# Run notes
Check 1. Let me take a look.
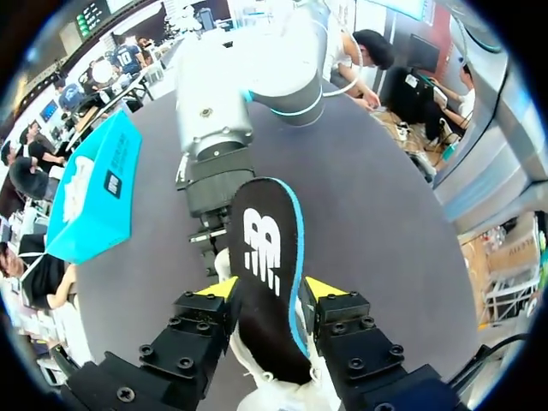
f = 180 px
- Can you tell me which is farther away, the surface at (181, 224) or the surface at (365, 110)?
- The surface at (365, 110)
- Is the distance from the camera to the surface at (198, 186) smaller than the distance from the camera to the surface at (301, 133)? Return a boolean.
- True
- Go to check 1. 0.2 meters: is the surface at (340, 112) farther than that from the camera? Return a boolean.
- True
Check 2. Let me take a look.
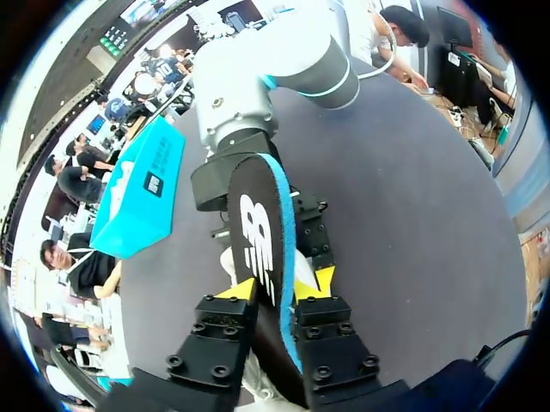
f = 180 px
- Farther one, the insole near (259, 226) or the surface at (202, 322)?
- The insole near (259, 226)
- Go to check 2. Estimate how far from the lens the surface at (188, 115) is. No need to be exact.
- 0.67 meters
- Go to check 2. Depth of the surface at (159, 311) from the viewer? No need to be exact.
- 0.29 meters
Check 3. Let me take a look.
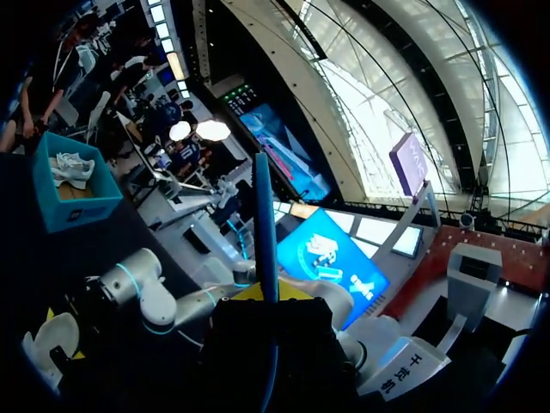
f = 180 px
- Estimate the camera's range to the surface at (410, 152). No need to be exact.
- 1.64 meters
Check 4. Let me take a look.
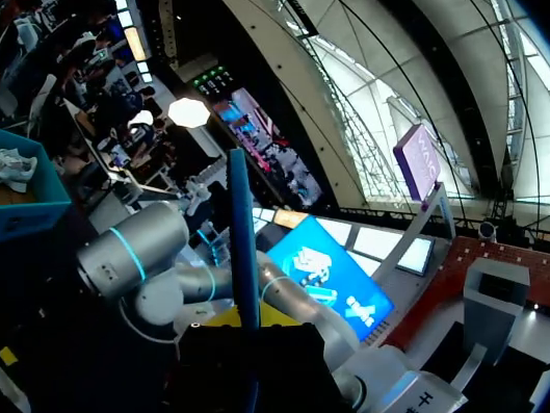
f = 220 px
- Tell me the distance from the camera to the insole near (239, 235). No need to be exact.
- 0.08 meters
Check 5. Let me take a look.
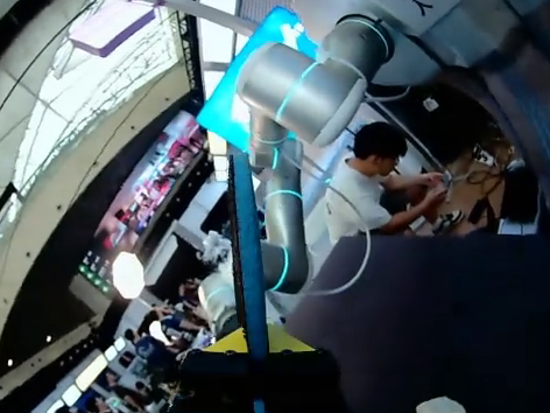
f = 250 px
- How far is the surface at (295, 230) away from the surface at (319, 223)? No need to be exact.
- 1.18 meters
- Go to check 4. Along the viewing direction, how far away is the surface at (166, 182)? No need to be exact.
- 5.71 meters
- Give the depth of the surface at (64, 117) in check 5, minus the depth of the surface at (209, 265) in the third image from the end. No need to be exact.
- 1.80 meters
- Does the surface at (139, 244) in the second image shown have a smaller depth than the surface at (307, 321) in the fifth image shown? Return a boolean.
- True
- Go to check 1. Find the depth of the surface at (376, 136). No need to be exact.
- 0.35 meters
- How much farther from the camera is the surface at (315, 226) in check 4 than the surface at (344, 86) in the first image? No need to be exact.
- 0.75 meters
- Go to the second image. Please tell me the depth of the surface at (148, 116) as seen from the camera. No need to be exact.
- 1.43 meters
